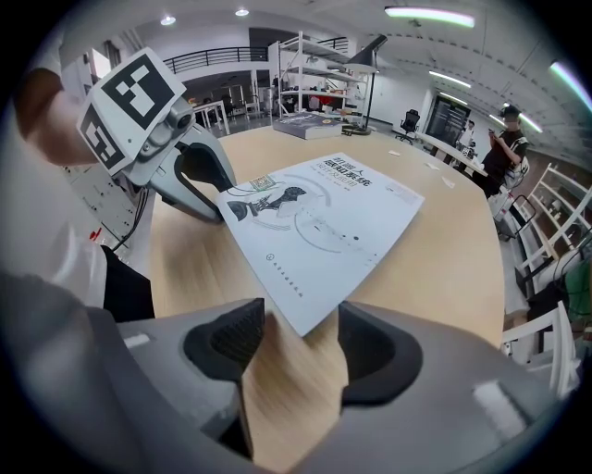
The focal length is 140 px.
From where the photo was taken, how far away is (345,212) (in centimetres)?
16.6

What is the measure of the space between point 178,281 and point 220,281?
5.6 cm

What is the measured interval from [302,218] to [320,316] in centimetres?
10.0

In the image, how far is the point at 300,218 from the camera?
0.16 m

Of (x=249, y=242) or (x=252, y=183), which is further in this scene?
(x=252, y=183)

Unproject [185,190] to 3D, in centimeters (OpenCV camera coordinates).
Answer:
(-12.3, -4.6, 12.5)

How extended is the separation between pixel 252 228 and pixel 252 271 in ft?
0.15

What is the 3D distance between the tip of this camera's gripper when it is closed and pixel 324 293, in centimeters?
3.0

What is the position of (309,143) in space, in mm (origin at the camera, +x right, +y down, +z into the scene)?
(33, -280, 401)

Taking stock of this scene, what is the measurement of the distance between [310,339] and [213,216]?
0.17 meters

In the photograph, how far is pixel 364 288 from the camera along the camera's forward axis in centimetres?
12.5

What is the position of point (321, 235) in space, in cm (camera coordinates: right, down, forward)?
(2.3, 0.3, 14.3)

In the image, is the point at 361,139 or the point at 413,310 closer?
the point at 413,310

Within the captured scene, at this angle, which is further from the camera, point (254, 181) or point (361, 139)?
point (361, 139)

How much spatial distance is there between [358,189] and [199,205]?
0.21 metres

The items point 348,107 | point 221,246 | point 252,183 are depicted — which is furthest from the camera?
point 348,107

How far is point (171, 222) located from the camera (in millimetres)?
181

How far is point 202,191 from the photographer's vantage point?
0.770 feet

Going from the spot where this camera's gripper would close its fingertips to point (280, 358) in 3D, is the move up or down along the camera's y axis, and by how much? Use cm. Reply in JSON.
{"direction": "down", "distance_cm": 4.4}

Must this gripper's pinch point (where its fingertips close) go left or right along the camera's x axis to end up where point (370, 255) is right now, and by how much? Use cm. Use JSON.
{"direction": "right", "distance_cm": 7.7}

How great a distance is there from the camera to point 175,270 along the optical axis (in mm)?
131

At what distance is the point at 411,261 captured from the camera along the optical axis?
0.464 feet

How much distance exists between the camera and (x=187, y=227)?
6.88 inches

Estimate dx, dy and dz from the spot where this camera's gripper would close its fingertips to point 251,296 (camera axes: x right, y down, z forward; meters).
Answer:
(-0.037, 0.007, 0.013)

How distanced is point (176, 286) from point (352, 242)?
0.20m

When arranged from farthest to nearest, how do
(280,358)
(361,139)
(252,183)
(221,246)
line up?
(361,139) > (252,183) > (221,246) > (280,358)

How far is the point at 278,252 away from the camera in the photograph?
0.13 meters
